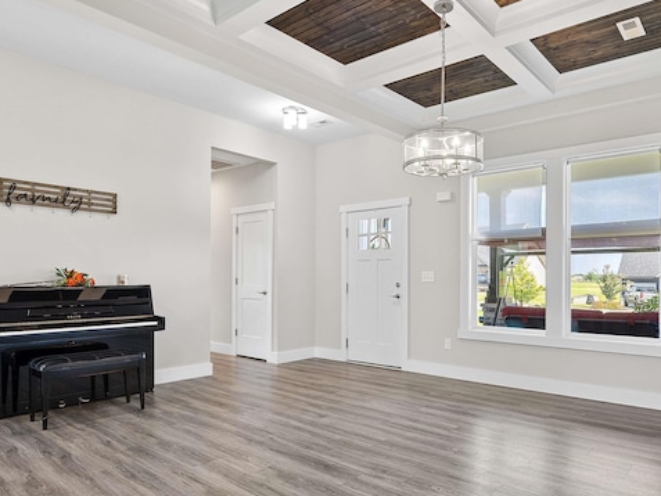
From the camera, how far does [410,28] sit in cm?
377

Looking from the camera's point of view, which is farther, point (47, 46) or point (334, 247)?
point (334, 247)

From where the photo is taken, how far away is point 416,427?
3671mm

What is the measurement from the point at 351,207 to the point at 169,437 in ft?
12.8

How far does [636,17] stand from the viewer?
3.44 m

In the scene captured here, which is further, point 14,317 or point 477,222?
point 477,222

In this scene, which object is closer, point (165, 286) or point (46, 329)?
point (46, 329)

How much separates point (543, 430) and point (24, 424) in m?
4.01

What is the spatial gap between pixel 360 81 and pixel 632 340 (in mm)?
3420

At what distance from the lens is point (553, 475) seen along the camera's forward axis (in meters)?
2.70

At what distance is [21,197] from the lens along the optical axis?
4.54 m

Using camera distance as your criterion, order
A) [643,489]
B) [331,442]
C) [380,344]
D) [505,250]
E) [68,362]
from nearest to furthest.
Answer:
[643,489]
[331,442]
[68,362]
[505,250]
[380,344]

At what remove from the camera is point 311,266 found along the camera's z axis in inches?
280

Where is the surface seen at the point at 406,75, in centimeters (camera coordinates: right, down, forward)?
(67, -148, 433)

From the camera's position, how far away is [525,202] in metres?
5.05

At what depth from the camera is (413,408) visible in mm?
4223

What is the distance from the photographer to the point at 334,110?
15.8 ft

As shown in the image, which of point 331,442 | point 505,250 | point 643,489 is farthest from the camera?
point 505,250

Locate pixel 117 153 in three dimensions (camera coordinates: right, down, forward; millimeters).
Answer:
(-2098, -927, 5193)

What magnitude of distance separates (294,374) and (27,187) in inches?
126

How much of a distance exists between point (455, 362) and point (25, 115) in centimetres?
479

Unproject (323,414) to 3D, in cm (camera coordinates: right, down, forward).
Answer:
(-5, 140, 407)

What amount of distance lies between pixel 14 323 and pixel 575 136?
17.0ft
